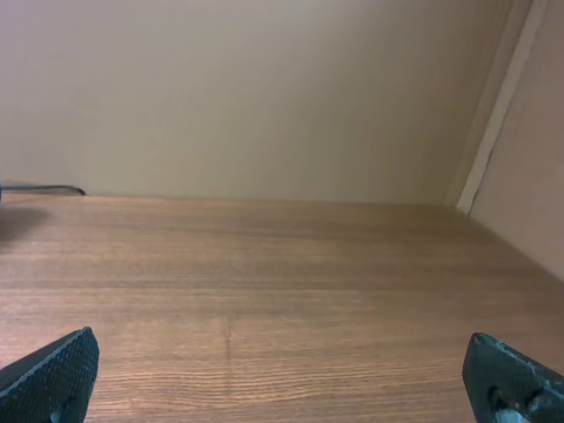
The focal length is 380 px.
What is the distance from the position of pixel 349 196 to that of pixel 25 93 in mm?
520

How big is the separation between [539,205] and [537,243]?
6.1 centimetres

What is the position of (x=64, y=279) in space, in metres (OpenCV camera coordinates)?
(-0.229, 0.071, 0.397)

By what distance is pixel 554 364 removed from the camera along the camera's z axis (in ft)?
1.245

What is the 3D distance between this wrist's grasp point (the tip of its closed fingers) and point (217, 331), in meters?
0.281

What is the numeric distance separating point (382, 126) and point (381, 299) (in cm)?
32.4

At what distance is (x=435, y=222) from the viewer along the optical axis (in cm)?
66.3

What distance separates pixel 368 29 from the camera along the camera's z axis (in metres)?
0.569

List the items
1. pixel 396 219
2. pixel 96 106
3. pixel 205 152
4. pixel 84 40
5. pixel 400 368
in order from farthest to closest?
pixel 396 219, pixel 205 152, pixel 96 106, pixel 84 40, pixel 400 368

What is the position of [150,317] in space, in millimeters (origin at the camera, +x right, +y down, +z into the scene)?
(-125, 101, 362)

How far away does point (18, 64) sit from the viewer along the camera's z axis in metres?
0.490

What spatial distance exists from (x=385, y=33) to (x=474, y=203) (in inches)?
14.43

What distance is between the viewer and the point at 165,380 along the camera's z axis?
0.302m

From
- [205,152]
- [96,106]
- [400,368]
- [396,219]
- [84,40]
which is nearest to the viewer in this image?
[400,368]

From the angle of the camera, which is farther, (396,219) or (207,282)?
(396,219)

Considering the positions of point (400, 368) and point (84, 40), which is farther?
point (84, 40)

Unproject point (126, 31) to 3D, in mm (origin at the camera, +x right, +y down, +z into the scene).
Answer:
(-206, -239, 500)

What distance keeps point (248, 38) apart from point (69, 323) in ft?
1.390

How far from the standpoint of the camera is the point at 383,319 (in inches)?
16.11

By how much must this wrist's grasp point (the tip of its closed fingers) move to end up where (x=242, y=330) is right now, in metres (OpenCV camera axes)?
(-0.037, 0.079, 0.269)

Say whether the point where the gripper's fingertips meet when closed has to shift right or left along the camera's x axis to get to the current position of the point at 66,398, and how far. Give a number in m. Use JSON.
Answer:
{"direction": "left", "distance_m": 0.047}

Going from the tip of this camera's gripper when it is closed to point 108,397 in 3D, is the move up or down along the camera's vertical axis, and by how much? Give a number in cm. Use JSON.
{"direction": "down", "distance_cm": 10.4}

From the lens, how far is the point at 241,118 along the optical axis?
1.922ft

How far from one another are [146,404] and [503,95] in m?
0.711

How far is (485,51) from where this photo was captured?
625 mm

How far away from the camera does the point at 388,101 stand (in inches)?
24.67

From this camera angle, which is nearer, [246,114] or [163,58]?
[163,58]
